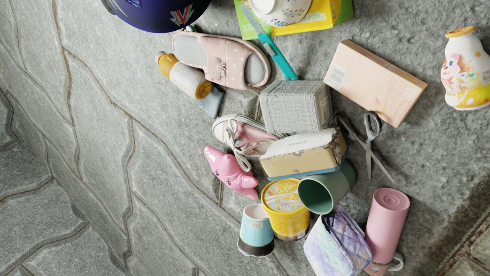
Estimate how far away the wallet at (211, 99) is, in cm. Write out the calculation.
Edge pixels: (194, 99), (214, 119)
True size parallel to the image plane ~ 7.6 cm
Apparent size = sqrt((214 - 194)**2 + (119 - 99)**2) = 28 px
Focal length ~ 350 px
Distance from the camera = focal length * true size / apparent size = 350 * 7.6 / 28 = 95.0 cm
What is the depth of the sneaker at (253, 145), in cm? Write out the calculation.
Edge pixels: (223, 115), (262, 155)
True size parallel to the image plane ~ 13.6 cm
Apparent size = sqrt((262 - 223)**2 + (155 - 115)**2) = 56 px
Distance from the camera = focal length * true size / apparent size = 350 * 13.6 / 56 = 85.0 cm
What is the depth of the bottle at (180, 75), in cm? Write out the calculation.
Edge pixels: (156, 55), (208, 94)
True size parallel to the image plane ~ 17.2 cm
Apparent size = sqrt((208 - 156)**2 + (94 - 55)**2) = 65 px
Distance from the camera = focal length * true size / apparent size = 350 * 17.2 / 65 = 92.6 cm
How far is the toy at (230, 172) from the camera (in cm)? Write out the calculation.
Edge pixels: (204, 147), (257, 197)
True size parallel to the image plane ~ 19.9 cm
Apparent size = sqrt((257 - 204)**2 + (197 - 147)**2) = 73 px
Distance from the camera = focal length * true size / apparent size = 350 * 19.9 / 73 = 95.4 cm
